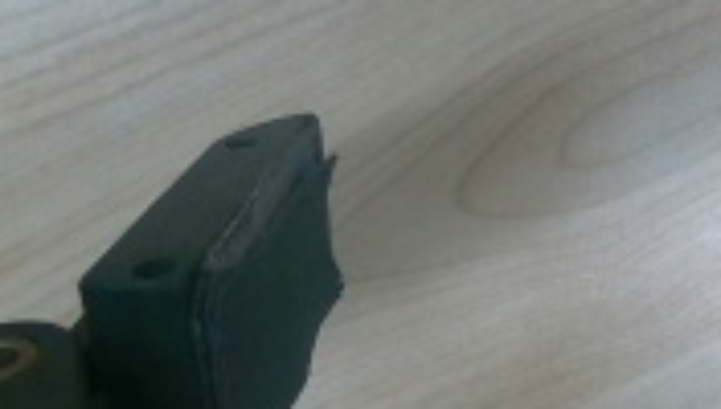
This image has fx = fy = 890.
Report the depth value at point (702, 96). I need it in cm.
Its depth is about 16.7 cm.
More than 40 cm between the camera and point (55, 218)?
No
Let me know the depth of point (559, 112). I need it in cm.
It's 17.0 cm away.
